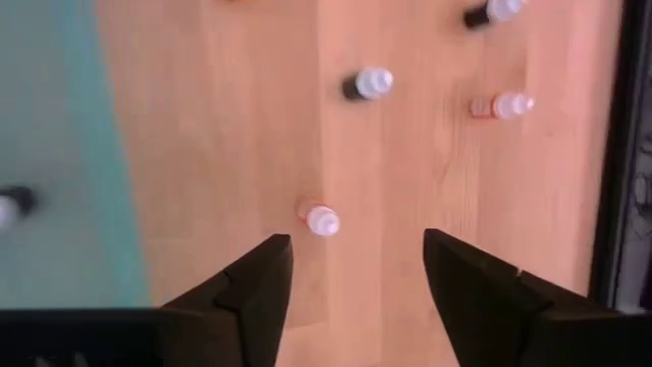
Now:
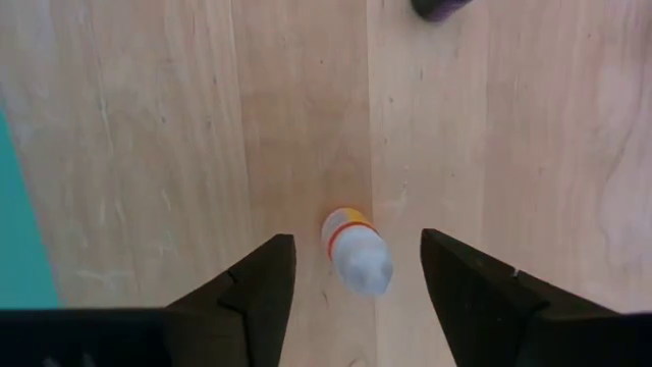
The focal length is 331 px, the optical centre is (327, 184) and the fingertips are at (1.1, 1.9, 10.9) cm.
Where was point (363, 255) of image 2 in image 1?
[323, 221]
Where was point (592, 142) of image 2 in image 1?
[433, 160]
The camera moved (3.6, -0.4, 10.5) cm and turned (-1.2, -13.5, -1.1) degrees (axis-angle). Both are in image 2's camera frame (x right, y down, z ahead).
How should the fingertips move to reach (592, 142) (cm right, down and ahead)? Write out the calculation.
In image 1: (433, 160)
Lens distortion: small
With the camera's turn undone = (433, 160) rotated by (1.2, 13.5, 1.1) degrees = (529, 153)
Parallax in x = 529 - 592 = -63 px
Pixels from centre = 529 - 327 = 202 px
Depth = (focal length * move right - pixels from centre * move ahead) / parallax = (331 * 3.6 - 202 * 10.5) / (-63) = (1191.6 - 2121) / (-63) = -929.4 / (-63) = 14.8 cm
Right of the camera ≈ 12.0 cm
Down from the camera ≈ -1.9 cm
Offset = (right, down, depth) - fingertips = (12.0, -1.9, 14.8) - (1.1, 1.9, 10.9) = (10.9, -3.8, 3.9) cm
Between the fingers? no
